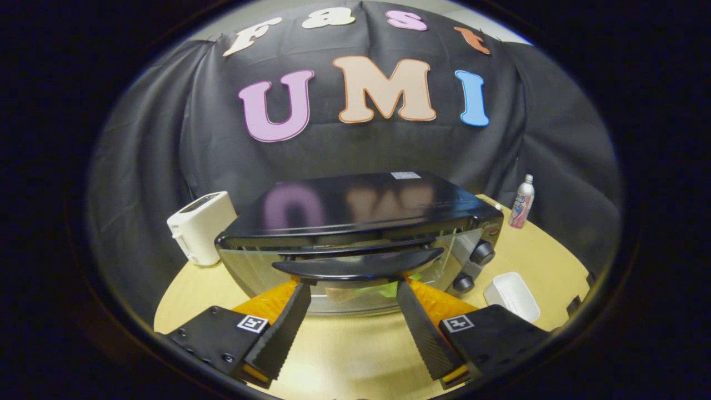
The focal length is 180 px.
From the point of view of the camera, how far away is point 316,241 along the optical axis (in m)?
0.148

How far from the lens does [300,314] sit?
0.100 metres

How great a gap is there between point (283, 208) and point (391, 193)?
13.6 cm

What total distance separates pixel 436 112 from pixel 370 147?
0.310 metres

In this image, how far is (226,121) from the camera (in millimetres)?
487

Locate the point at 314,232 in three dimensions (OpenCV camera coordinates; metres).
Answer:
(-0.038, 0.024, 0.149)

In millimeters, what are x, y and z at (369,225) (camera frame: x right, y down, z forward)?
(8, 18, 157)

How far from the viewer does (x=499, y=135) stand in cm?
60.1

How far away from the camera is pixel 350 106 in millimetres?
520

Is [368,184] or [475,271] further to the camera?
[368,184]

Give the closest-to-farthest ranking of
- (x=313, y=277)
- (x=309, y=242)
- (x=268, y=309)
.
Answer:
(x=268, y=309) < (x=313, y=277) < (x=309, y=242)

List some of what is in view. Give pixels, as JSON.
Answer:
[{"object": "white pop-up toaster", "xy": [201, 226]}, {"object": "small bottle", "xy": [522, 201]}, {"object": "white rectangular dish", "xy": [512, 295]}, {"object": "draped black cloth wall", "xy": [144, 161]}]

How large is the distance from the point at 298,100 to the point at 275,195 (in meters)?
0.470

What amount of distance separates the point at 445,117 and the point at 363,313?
739 mm

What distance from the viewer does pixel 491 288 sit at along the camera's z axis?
0.215 m

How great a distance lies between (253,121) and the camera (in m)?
0.508

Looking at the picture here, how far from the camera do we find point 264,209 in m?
0.203
